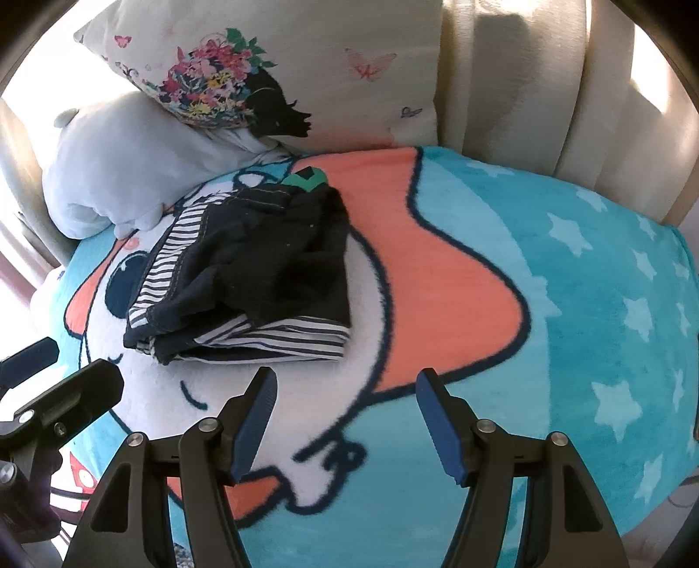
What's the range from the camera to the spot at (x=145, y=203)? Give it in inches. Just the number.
9.9
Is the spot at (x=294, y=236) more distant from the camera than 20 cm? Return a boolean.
False
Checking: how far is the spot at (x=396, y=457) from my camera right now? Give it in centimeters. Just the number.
13.4
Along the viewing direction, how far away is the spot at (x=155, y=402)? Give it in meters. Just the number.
0.160
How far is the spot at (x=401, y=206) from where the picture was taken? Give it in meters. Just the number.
0.221
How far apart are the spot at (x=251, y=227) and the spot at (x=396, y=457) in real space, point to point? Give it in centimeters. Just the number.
16.4
